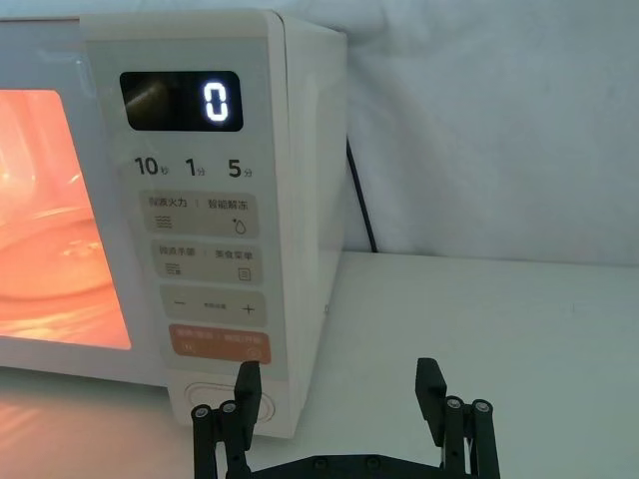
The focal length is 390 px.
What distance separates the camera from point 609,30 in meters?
0.348

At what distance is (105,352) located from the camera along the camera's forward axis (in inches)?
9.29

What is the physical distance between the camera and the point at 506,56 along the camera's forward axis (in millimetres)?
372

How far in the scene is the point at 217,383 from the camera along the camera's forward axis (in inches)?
9.06

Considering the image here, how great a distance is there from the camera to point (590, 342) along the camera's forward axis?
34.1 centimetres

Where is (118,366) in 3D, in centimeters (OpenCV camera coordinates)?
(-12.2, 7.6, 23.8)

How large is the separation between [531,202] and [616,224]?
94mm

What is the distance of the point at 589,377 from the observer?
0.307 meters

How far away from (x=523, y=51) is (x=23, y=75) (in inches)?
15.46

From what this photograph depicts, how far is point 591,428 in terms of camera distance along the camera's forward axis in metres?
0.267

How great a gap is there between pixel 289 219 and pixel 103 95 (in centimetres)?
9.4

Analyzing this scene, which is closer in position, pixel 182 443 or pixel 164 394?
pixel 182 443

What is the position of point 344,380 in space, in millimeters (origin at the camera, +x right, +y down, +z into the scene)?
(20, 109, 309)

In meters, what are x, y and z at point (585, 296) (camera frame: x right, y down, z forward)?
(0.275, 0.057, 0.401)

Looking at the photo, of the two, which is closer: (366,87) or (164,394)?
(164,394)

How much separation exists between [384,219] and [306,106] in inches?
11.51

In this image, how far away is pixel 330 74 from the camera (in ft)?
0.965

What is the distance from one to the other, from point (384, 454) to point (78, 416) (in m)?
0.218

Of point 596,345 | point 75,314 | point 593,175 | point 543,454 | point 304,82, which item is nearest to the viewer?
point 304,82

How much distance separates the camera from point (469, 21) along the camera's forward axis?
36.4cm

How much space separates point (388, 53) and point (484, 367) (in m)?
0.307

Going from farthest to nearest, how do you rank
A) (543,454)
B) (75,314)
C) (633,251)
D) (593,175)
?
(633,251) → (593,175) → (75,314) → (543,454)

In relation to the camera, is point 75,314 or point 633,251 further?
point 633,251
